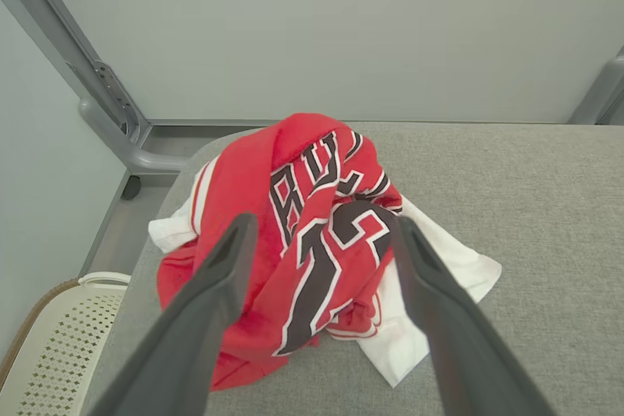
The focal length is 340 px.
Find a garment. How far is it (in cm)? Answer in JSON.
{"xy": [299, 175], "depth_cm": 18.2}
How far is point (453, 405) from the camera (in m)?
0.066
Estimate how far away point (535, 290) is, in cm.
22.0
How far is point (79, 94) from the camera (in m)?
0.578
